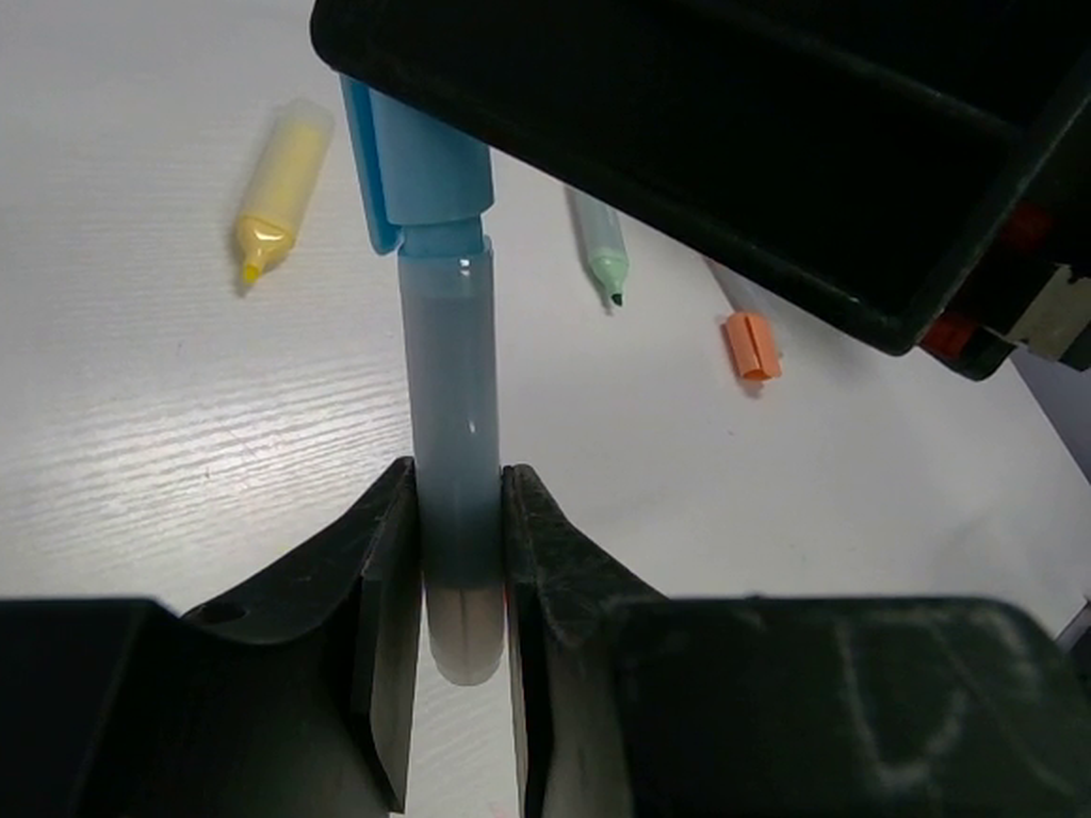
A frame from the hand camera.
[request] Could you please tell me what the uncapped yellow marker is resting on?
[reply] The white tabletop
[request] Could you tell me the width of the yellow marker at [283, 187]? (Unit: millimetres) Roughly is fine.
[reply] 25mm
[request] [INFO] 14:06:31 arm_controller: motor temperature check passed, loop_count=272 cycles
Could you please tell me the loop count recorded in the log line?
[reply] 272 cycles
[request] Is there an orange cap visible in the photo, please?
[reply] Yes, there is
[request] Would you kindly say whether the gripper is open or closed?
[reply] The gripper is closed around a marker.
